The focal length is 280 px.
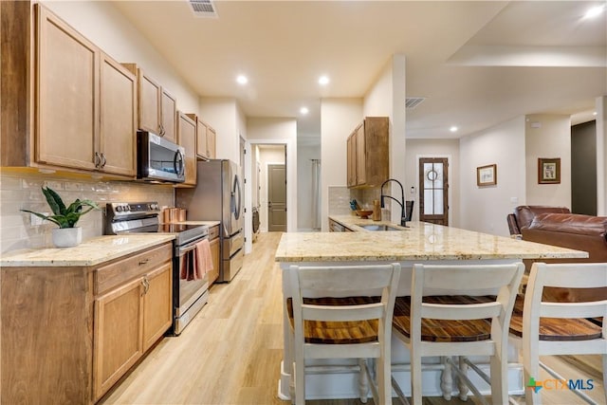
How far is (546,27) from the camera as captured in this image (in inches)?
118

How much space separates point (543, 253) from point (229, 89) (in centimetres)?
434

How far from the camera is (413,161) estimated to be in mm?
7934

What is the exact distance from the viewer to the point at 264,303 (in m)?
3.05

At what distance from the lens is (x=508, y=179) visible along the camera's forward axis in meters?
6.07

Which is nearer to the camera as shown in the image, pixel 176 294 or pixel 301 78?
pixel 176 294

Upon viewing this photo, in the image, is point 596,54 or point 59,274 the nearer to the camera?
point 59,274

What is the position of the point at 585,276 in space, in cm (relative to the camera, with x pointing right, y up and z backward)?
(115, -30, -113)

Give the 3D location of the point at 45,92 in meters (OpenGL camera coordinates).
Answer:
(-1.35, 0.58, -1.44)

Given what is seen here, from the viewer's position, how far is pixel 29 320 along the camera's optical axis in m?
1.41

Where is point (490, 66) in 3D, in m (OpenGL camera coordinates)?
(2.40, 1.74, -3.54)

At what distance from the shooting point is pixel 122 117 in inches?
83.1

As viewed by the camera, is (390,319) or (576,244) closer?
(390,319)

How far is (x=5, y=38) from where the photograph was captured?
140 cm

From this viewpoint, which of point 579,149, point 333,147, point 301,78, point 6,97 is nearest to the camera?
point 6,97

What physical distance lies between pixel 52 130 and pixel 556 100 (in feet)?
22.4

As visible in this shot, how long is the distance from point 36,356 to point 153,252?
0.79 m

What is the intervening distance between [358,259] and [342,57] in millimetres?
2896

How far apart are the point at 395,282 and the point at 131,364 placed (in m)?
1.79

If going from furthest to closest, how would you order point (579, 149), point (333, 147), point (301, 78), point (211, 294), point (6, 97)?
point (579, 149) → point (333, 147) → point (301, 78) → point (211, 294) → point (6, 97)

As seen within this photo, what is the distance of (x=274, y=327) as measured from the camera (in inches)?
98.6

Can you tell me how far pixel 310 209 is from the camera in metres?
8.84

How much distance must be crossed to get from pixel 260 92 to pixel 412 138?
5170 mm
